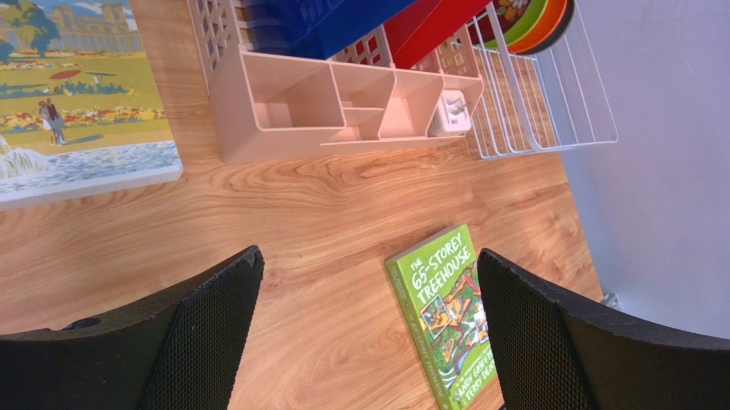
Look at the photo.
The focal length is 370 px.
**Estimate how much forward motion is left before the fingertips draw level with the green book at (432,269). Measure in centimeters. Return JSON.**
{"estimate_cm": 14.9}

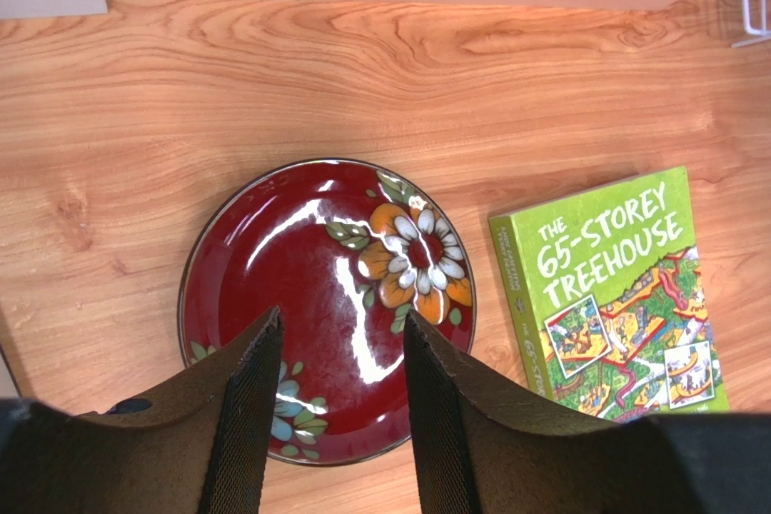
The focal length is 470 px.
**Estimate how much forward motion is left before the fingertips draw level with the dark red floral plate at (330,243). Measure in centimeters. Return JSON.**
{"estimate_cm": 8.1}

